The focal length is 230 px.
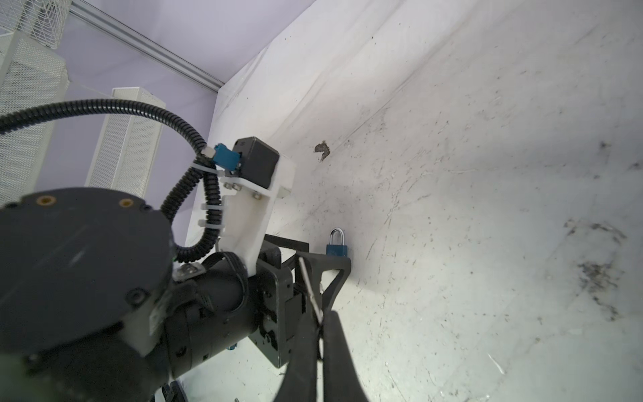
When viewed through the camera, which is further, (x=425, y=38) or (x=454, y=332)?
(x=425, y=38)

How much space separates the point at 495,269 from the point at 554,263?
1.15 inches

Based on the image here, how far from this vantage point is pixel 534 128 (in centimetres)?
15.3

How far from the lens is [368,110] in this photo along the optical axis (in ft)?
0.859

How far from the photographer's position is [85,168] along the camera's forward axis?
0.536 metres

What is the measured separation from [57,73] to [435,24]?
65.3 cm

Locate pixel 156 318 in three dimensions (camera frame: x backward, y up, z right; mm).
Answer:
(-91, -47, -65)

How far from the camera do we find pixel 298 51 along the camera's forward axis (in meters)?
0.405

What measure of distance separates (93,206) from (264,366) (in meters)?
0.294

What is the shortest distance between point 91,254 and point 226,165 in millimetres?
84

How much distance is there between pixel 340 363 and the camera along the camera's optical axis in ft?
0.213

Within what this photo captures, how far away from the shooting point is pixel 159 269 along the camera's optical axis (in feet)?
0.277

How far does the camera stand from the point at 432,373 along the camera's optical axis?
0.165 m

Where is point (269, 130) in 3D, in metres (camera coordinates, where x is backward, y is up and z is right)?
(-0.424, 0.113, -0.091)

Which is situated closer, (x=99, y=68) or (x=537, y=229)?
(x=537, y=229)

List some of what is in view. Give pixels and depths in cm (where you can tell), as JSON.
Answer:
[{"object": "padlock", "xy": [337, 249]}, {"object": "thin silver key", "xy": [307, 281], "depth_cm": 16.1}]

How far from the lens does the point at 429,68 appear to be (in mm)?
218

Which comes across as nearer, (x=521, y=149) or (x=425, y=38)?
(x=521, y=149)
